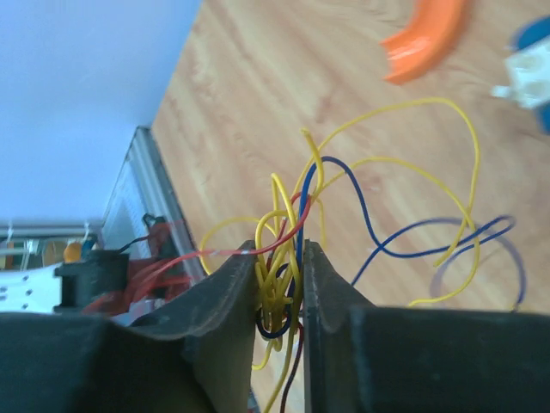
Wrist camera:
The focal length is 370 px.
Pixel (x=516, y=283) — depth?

22.2 centimeters

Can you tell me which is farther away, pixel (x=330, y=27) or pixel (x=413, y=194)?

Pixel (x=330, y=27)

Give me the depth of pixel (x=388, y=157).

29.6 centimeters

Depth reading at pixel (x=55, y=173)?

72.4 centimeters

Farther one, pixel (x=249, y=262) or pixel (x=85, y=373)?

Pixel (x=249, y=262)

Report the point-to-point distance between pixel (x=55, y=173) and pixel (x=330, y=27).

61.6 centimeters

